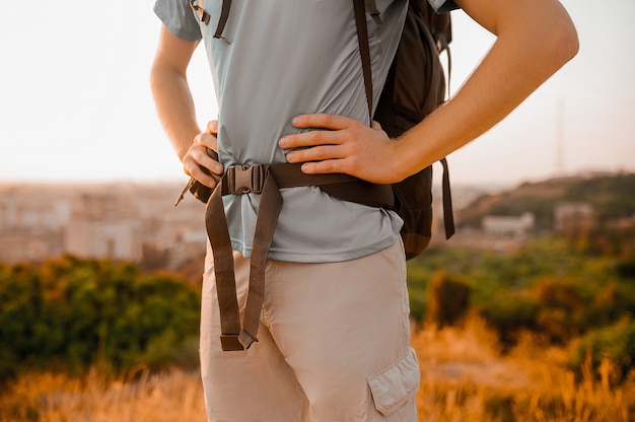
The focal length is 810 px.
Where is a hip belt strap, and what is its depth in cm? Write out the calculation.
Pixel: (264, 233)
Opposite edges: (221, 345), (310, 174)
Size in the image = √((310 − 221)² + (345 − 174)²) = 193 px
Actual size ≈ 27.0 cm
Distance = focal length × actual size / size in the image = 810 × 27.0 / 193 = 113.3 cm
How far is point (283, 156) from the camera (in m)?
1.16
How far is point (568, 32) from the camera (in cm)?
107.4
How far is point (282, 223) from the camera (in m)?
1.14
